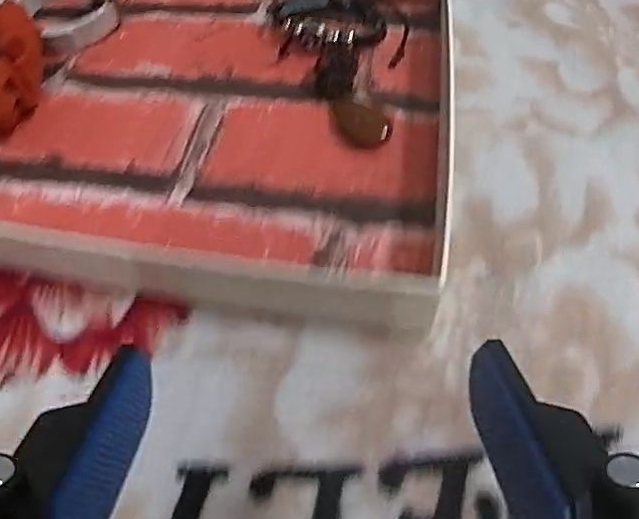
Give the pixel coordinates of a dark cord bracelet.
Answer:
(336, 20)

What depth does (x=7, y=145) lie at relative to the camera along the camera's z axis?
0.308 metres

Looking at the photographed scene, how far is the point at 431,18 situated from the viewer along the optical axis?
366 millimetres

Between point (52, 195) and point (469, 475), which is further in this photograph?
point (52, 195)

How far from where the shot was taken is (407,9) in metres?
0.368

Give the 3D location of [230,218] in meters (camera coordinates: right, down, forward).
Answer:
(-0.040, -0.018, 0.275)

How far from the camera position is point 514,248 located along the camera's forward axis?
0.835ft

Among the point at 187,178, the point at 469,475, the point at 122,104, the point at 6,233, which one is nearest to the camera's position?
the point at 469,475

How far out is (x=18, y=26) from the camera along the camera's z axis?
0.989 feet

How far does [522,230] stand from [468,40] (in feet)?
0.472

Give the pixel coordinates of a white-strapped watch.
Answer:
(74,20)

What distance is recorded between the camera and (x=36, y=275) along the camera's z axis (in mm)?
260

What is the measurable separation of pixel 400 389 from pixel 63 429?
155mm

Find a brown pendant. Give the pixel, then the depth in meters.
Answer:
(363, 123), 0.301 meters

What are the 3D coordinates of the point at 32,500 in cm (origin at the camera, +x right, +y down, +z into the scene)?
(-4.0, 3.5, 7.5)

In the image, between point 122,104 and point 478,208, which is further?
point 122,104

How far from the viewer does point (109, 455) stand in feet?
0.317

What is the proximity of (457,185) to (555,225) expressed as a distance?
0.049 metres

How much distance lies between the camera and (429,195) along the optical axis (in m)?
0.278

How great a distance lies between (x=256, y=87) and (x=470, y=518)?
0.244 m
